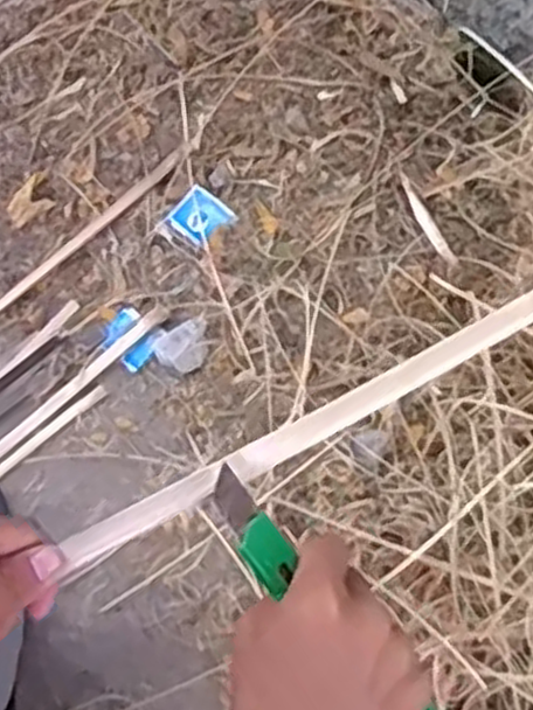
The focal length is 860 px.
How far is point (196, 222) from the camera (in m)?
1.018
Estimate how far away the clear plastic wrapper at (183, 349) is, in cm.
96.9
